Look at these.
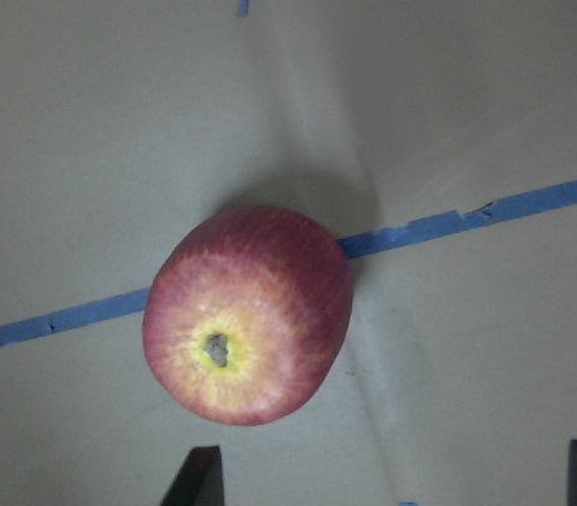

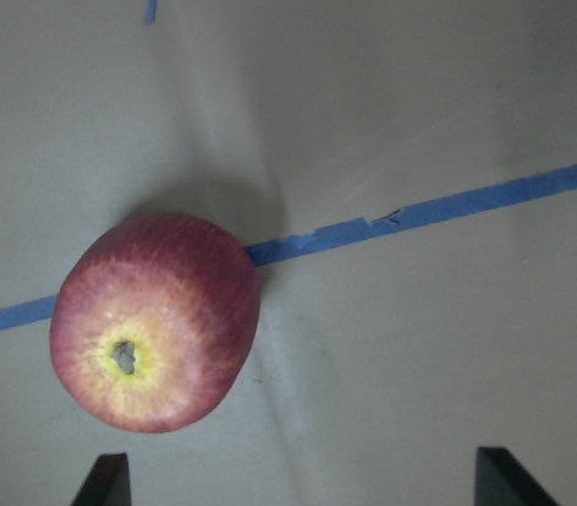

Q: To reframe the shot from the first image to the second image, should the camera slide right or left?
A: right
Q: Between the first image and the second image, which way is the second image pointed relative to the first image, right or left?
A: right
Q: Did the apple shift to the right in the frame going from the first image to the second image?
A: no
